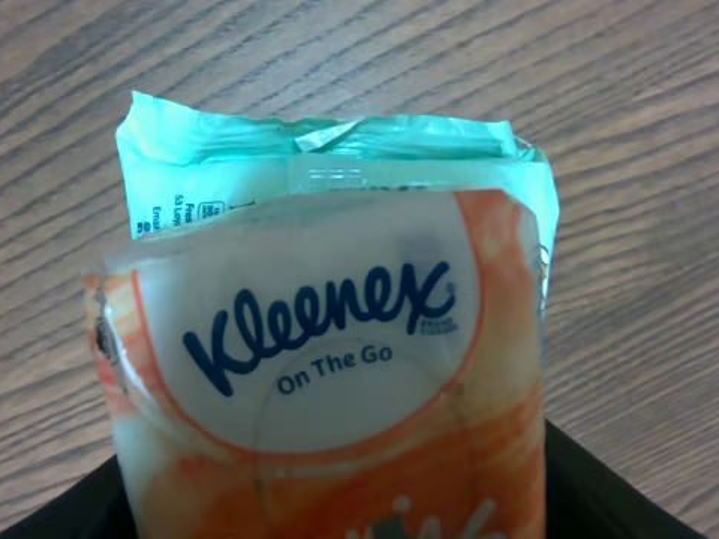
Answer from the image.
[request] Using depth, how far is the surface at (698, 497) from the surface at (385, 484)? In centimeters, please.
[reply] 21.9 cm.
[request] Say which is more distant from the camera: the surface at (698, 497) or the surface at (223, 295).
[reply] The surface at (698, 497).
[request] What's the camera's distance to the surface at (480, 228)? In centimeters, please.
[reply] 6.2 cm.
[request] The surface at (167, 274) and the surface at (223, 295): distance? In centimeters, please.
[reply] 0.7 cm.
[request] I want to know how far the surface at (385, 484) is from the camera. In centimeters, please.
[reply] 6.0 cm.
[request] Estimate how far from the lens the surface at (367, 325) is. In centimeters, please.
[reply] 6.0 cm.
